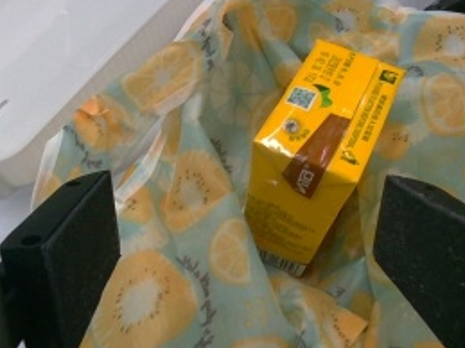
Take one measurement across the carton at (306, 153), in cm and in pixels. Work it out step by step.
True span ≈ 3.9 cm
Edges: (258, 131), (359, 178)
Apparent span = √((359 − 258)² + (178 − 131)²) = 111 px
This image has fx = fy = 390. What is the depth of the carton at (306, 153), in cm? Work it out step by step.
Depth = focal length × true span / apparent span = 390 × 3.9 / 111 = 13.7 cm
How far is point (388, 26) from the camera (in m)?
0.25
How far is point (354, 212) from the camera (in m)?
0.21
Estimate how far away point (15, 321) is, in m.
0.07
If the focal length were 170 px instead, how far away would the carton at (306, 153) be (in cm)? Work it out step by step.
Depth = focal length × true span / apparent span = 170 × 3.9 / 111 = 6.0 cm
